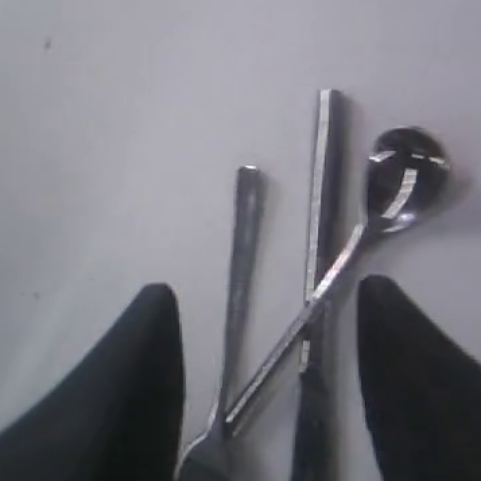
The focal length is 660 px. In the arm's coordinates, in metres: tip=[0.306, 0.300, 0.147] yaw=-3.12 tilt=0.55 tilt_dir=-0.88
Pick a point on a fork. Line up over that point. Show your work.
Fork: pixel (237, 282)
Going straight down, the gripper lands at: (383, 296)
Error right in the picture ≈ -0.062 m
Error up in the picture ≈ 0.002 m
Picture right, in the arm's axes = (cos(yaw), sin(yaw)) = (cos(-3.12), sin(-3.12)) = (-1.000, -0.022)
Picture up, in the arm's axes = (-sin(yaw), cos(yaw)) = (0.022, -1.000)
Move = error right × picture right + error up × picture up = -0.062 × (-1.000, -0.022) + 0.002 × (0.022, -1.000) = (0.062, -0.001) m
Target = tip + move = (0.306, 0.300) + (0.062, -0.001) = (0.368, 0.299) m
Length of the move = √(0.062² + (-0.001)²) = 0.062 m
Lined up before the move (within 0.02 m)? 0.062 ≥ 0.02, so no
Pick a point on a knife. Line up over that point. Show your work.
Knife: pixel (321, 216)
Going straight down, the gripper lands at: (383, 296)
Error right in the picture ≈ -0.025 m
Error up in the picture ≈ 0.032 m
Picture right, in the arm's axes = (cos(yaw), sin(yaw)) = (cos(-3.12), sin(-3.12)) = (-1.000, -0.022)
Picture up, in the arm's axes = (-sin(yaw), cos(yaw)) = (0.022, -1.000)
Move = error right × picture right + error up × picture up = -0.025 × (-1.000, -0.022) + 0.032 × (0.022, -1.000) = (0.026, -0.031) m
Target = tip + move = (0.306, 0.300) + (0.026, -0.031) = (0.332, 0.269) m
Length of the move = √(0.026² + (-0.031)²) = 0.040 m
Lined up before the move (within 0.02 m)? 0.040 ≥ 0.02, so no
